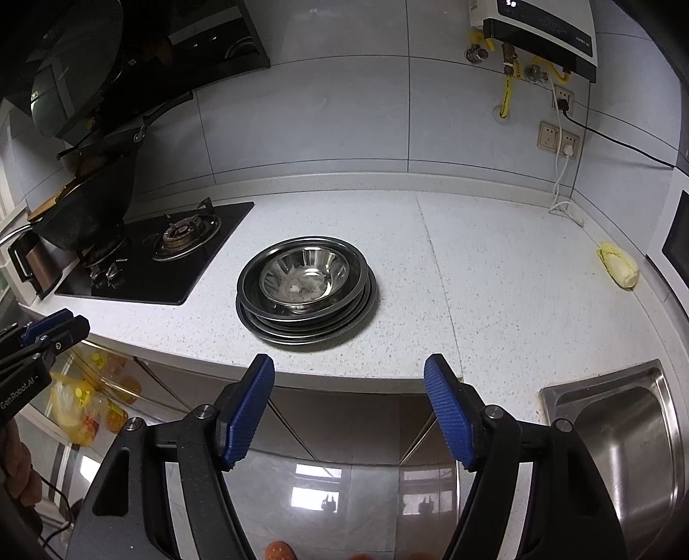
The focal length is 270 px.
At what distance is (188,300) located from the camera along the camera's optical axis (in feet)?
1.310

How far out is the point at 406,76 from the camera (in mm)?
471

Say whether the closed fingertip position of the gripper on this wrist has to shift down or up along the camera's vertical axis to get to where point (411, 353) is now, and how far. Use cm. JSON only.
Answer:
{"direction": "down", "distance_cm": 4.0}

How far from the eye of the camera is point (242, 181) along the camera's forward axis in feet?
2.276

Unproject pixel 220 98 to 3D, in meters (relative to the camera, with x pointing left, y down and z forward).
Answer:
(0.342, -0.527, 0.521)

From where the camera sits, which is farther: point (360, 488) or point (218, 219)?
point (360, 488)

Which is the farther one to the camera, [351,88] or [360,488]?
[360,488]

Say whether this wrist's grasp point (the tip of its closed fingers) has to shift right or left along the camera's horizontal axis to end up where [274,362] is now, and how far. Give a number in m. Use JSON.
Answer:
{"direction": "left", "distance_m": 0.087}

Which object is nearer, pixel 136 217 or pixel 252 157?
pixel 252 157

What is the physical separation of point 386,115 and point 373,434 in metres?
0.747

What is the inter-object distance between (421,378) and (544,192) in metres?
0.732

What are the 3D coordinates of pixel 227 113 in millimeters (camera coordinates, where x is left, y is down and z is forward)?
(327, -487, 557)

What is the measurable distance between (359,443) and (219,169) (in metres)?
0.854

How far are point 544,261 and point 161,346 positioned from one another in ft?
2.333

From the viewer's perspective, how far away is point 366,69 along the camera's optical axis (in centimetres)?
46.9

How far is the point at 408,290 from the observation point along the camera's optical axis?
1.270 ft

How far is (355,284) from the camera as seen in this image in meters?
0.333

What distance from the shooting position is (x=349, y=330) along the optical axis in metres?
0.339

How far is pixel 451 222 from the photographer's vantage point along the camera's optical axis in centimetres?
53.8

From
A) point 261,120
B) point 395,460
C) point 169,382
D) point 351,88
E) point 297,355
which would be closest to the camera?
point 297,355

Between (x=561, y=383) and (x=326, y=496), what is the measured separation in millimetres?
901

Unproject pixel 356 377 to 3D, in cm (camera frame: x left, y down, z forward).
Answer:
(-1.3, 9.9, 29.0)

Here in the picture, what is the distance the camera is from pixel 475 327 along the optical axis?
327mm

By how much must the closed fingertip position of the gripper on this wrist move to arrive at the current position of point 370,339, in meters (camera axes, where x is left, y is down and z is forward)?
(-0.030, 0.025, 0.197)

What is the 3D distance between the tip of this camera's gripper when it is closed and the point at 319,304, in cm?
18.9

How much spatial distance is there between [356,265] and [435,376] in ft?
0.895

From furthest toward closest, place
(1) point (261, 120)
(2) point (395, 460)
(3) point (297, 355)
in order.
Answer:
(2) point (395, 460) → (1) point (261, 120) → (3) point (297, 355)
